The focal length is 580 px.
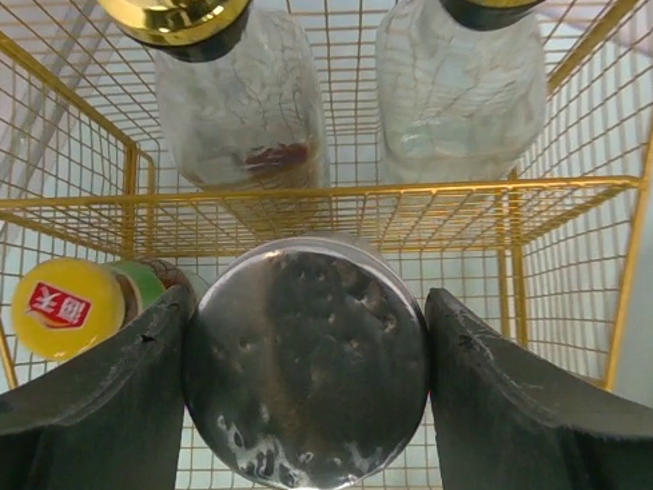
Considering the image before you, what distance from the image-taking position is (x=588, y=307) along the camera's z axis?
395mm

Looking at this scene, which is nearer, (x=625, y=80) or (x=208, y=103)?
(x=208, y=103)

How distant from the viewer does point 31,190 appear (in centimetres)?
44.3

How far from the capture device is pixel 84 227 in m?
0.303

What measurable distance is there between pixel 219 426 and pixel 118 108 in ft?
1.088

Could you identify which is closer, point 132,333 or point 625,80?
point 132,333

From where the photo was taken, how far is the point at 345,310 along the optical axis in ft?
0.414

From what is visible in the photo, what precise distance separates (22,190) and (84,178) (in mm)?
61

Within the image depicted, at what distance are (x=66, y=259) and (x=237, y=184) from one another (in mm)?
62

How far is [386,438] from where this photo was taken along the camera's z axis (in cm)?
12.7

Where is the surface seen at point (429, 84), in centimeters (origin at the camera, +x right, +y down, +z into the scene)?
(3.1, -4.8, 17.2)

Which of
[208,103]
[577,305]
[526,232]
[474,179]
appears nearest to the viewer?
[208,103]

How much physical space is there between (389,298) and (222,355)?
0.039m

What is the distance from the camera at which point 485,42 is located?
146 mm

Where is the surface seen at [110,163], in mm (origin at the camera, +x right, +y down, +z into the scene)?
(-158, -60, 417)

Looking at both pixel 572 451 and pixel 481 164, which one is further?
pixel 481 164

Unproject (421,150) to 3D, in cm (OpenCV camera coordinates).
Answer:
(3.2, -3.3, 19.6)

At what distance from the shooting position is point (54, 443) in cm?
6.2

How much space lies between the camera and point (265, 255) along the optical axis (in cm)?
12.6

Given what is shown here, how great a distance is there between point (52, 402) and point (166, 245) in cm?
33.5

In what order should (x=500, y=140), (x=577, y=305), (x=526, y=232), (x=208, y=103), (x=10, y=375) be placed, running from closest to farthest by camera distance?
(x=208, y=103) → (x=500, y=140) → (x=10, y=375) → (x=526, y=232) → (x=577, y=305)

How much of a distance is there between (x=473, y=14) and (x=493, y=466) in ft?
0.306

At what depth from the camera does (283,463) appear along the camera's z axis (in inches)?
5.12
